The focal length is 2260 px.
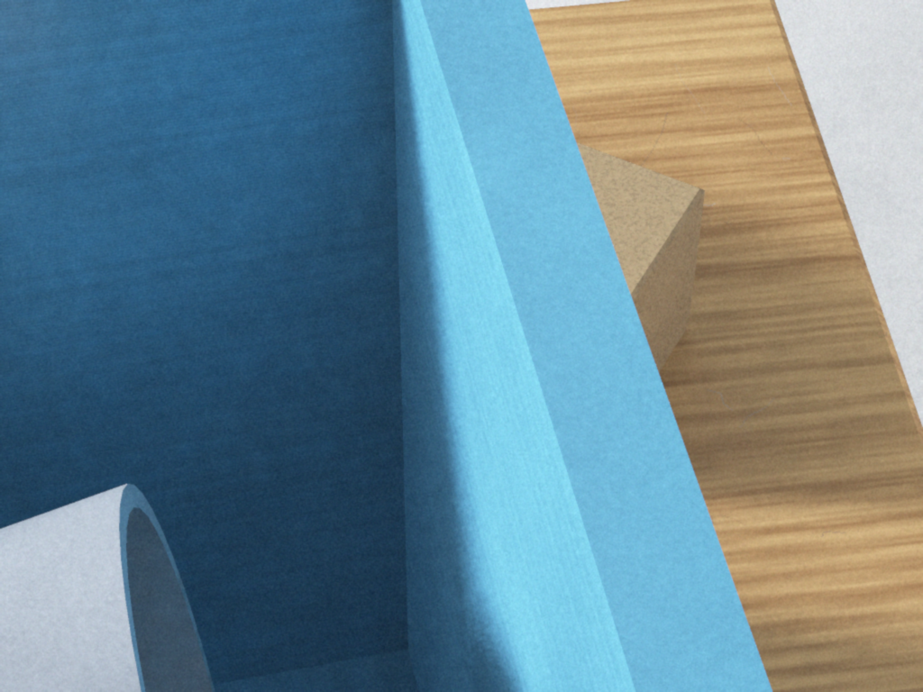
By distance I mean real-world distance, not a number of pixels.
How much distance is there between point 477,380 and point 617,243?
0.152 meters

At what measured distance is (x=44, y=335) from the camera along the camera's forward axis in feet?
1.054

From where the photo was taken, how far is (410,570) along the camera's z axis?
0.378m

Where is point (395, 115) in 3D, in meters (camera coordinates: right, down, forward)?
(-0.009, -0.031, 0.303)

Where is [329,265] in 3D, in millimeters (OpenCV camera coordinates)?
(-19, -12, 323)

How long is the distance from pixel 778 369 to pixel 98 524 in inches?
8.44

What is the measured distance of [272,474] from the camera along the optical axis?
35.7 cm

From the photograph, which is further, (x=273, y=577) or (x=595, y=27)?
(x=595, y=27)

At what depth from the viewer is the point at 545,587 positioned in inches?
9.60

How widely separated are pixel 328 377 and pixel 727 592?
140 millimetres

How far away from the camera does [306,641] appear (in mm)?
395

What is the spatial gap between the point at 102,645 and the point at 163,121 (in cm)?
7.7

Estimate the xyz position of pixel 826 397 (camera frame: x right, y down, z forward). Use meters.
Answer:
(0.072, 0.010, 0.445)

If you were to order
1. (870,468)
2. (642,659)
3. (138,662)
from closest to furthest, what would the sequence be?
(642,659) < (138,662) < (870,468)

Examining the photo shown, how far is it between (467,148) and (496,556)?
0.055m

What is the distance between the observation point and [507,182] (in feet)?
0.806

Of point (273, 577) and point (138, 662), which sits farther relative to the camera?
point (273, 577)

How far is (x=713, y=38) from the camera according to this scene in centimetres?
51.3

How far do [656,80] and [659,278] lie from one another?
3.80 inches

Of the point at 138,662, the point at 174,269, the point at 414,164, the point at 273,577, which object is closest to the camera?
the point at 138,662

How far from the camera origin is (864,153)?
4.732 ft

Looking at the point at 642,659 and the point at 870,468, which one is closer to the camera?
the point at 642,659

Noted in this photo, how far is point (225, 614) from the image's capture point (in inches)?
15.09
